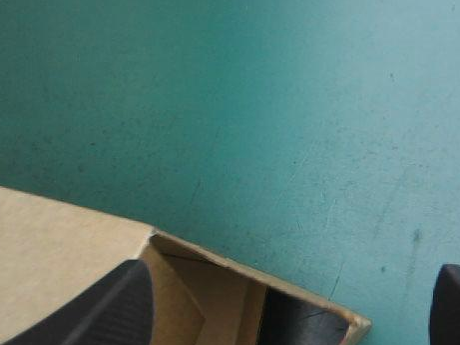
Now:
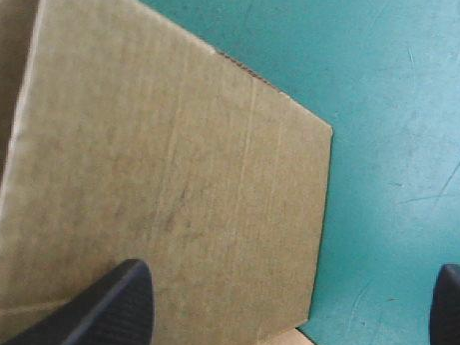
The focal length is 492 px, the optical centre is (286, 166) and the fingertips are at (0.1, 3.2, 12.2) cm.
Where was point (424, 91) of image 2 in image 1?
[309, 246]
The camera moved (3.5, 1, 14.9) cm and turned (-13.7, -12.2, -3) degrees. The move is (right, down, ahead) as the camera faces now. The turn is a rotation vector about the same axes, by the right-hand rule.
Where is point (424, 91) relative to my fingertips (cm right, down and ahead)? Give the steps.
Same point in image 1: (309, 246)
Lens distortion: small
With the camera's turn undone = (309, 246) rotated by (13.7, 12.2, 3) degrees = (415, 132)
Shift in y = 132 - 91 = 41 px
Pixels from centre = 132 - 166 = -34 px
Depth = (focal length * move down - pixels from centre * move ahead) / shift = (492 * 1 - (-34) * 14.9) / 41 = (492 - (-506.6)) / 41 = 998.6 / 41 = 24.4 cm
Right of the camera = (x - centre x) * depth / focal length = (424 - 286) * 24.4 / 492 = 6.8 cm
Down from the camera = (y - centre y) * depth / focal length = (91 - 166) * 24.4 / 492 = -3.7 cm
Offset = (right, down, depth) - fingertips = (6.8, -3.7, 24.4) - (0.1, 3.2, 12.2) = (6.7, -6.9, 12.2) cm
Would closing now pinch that exact spot? no
